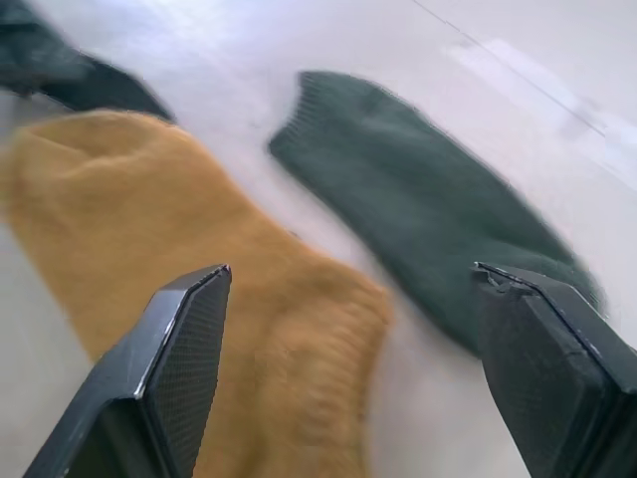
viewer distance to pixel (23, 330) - 151 mm
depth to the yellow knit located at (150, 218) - 150 mm
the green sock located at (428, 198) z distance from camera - 193 mm
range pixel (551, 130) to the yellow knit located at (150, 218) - 246 mm
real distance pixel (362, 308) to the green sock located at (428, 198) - 79 mm
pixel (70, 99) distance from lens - 199 mm
